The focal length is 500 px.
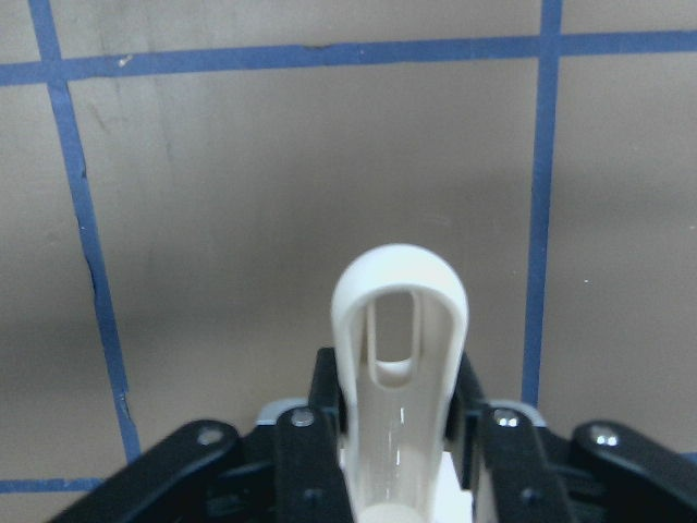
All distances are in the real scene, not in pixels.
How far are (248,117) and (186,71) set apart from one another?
0.117 ft

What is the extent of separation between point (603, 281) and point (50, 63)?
29.8 cm

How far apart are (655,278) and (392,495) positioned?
191 mm

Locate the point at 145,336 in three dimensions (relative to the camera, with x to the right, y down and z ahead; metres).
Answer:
(-0.113, 0.042, 0.275)

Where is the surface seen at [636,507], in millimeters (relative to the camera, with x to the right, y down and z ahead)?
(54, 47, 95)

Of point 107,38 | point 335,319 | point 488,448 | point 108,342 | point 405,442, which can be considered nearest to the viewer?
point 488,448

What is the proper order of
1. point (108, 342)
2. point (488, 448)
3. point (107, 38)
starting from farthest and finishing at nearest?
1. point (108, 342)
2. point (107, 38)
3. point (488, 448)

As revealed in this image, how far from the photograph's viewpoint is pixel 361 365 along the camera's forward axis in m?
0.147

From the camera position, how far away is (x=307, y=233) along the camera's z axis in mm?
260

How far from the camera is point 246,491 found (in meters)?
0.102

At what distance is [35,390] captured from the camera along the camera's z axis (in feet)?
0.930

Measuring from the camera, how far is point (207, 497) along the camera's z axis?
0.097 meters

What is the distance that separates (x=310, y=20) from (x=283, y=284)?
13.0 cm

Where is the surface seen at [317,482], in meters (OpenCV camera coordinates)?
(-0.006, 0.037, 0.085)

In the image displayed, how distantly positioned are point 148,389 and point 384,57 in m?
0.218

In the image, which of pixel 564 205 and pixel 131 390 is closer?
pixel 564 205

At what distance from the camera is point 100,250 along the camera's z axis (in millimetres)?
263

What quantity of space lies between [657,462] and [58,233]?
0.273 metres

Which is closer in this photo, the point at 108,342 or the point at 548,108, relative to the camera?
the point at 548,108

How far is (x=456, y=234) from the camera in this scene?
10.24 inches

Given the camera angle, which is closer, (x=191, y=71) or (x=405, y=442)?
(x=405, y=442)

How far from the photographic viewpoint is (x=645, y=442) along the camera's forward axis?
0.100 meters

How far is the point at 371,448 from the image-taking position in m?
0.157
